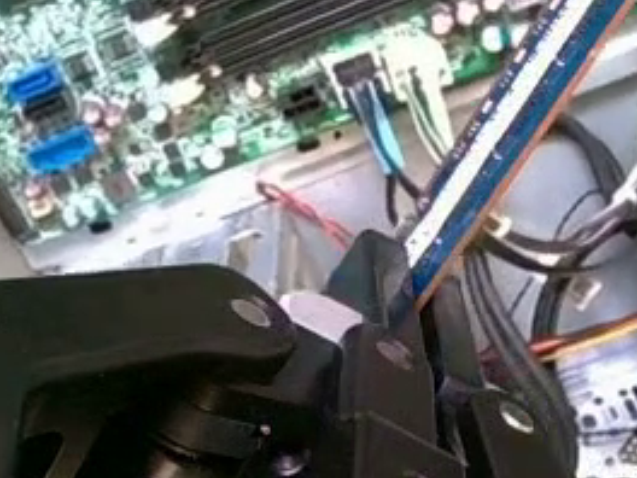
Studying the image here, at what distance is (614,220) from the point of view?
318mm

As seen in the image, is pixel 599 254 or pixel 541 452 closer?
pixel 541 452

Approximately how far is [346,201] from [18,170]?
0.388 ft

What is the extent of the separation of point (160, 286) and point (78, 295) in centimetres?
1.2

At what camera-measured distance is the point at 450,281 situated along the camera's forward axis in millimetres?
154

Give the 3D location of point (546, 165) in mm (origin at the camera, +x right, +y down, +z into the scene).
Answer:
(87, -27, 363)

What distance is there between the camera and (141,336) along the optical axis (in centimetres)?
9.5

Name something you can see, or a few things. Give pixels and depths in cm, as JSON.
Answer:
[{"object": "ram", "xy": [536, 92], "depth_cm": 14.4}]

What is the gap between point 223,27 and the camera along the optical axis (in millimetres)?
321

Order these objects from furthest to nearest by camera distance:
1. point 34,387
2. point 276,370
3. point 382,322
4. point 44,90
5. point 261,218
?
point 261,218
point 44,90
point 382,322
point 276,370
point 34,387

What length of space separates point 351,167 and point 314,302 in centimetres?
22.7

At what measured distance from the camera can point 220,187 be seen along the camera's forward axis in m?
0.356

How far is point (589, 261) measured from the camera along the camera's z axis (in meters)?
0.360

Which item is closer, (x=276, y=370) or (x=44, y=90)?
(x=276, y=370)

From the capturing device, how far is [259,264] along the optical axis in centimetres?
31.2

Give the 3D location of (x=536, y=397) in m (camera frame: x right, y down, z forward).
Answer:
(0.073, 0.053, 0.312)

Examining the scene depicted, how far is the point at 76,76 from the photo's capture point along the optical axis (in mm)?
331
